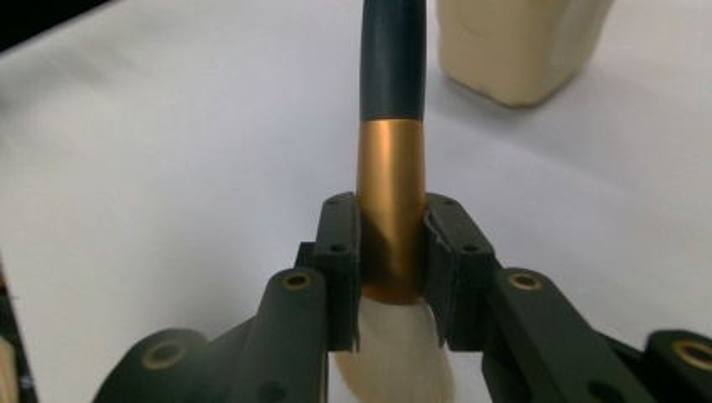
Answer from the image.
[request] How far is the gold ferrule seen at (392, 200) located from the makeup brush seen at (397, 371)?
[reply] 1.5 in
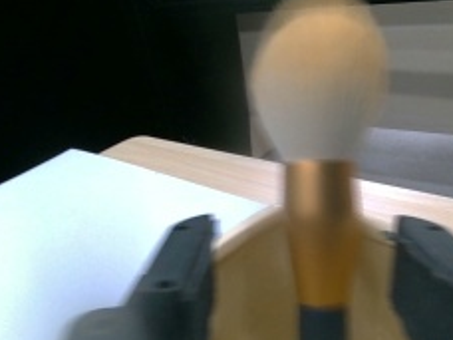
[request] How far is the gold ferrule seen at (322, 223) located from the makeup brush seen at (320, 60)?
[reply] 1.7 in
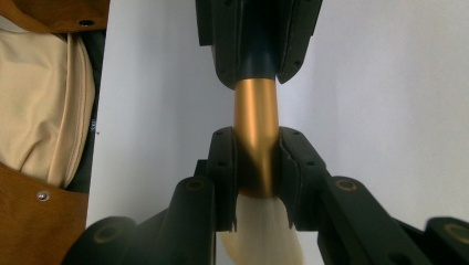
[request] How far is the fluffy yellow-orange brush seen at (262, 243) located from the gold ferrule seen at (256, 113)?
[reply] 1.7 in
